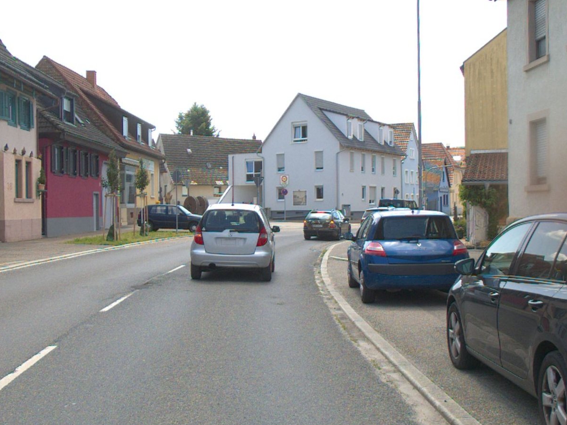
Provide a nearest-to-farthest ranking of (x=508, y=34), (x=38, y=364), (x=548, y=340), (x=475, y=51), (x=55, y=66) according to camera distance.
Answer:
(x=548, y=340) → (x=38, y=364) → (x=508, y=34) → (x=475, y=51) → (x=55, y=66)

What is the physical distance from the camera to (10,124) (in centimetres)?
2920

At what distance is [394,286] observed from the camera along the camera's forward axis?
1204 cm

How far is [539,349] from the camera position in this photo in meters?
5.35

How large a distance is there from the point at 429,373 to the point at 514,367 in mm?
1391

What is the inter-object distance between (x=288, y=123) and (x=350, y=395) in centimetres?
6709

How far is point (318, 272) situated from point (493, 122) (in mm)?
15138

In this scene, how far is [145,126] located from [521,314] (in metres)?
51.4

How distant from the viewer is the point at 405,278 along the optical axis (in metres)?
12.0

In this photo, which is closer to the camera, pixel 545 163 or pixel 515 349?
pixel 515 349

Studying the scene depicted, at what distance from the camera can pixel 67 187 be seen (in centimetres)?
3571

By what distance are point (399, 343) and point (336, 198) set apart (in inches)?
2404

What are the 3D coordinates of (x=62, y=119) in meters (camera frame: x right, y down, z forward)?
(-10.48, -4.22, 35.81)

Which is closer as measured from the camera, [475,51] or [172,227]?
[475,51]

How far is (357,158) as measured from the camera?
73.3 m

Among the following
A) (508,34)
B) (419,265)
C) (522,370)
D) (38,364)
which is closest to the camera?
(522,370)

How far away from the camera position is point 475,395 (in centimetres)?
636

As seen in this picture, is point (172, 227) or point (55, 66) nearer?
point (172, 227)

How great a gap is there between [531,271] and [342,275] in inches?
478

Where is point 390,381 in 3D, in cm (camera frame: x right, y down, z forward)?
(98, 148, 708)

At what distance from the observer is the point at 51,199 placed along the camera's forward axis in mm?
33318

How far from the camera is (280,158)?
73553 millimetres

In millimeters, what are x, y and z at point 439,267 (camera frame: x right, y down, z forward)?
(2337, 787, 11674)
